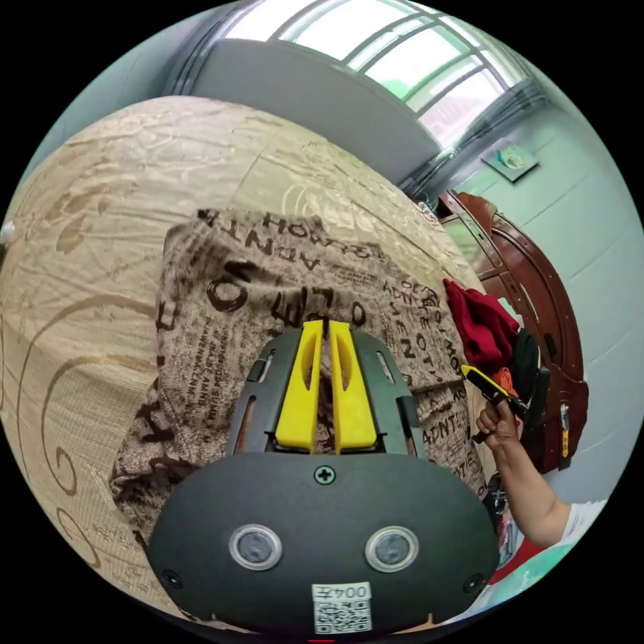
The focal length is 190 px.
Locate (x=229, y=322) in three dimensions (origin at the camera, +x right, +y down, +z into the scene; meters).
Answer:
(-0.089, -0.005, 0.161)

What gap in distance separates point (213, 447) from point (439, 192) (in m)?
2.755

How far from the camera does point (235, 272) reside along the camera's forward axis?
0.179 metres

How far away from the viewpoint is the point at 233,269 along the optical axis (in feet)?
0.581

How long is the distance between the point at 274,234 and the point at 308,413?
10.11 inches

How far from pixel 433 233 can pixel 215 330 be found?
1.500 metres

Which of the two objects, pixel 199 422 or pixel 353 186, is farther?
pixel 353 186

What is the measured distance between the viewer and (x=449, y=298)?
0.614m

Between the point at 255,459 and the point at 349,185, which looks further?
the point at 349,185

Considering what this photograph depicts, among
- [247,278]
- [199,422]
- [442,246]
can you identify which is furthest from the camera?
[442,246]

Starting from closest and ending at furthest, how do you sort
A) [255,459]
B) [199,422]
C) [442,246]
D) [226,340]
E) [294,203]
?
[255,459] < [199,422] < [226,340] < [294,203] < [442,246]

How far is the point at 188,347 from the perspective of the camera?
4.74 inches

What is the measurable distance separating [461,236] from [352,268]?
158.6cm

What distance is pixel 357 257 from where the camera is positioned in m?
0.333

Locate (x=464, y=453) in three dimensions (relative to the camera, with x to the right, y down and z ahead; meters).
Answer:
(0.318, 0.287, 0.302)

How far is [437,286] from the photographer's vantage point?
597 mm

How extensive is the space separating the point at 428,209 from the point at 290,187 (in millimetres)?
1686

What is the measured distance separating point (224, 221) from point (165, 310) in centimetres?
14.3

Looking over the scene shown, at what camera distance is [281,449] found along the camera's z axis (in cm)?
6.0

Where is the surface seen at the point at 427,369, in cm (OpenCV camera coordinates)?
(19.5, 8.0, 32.6)

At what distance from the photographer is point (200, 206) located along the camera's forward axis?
20.3 centimetres

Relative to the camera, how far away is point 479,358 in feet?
1.544

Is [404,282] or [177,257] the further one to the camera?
[404,282]
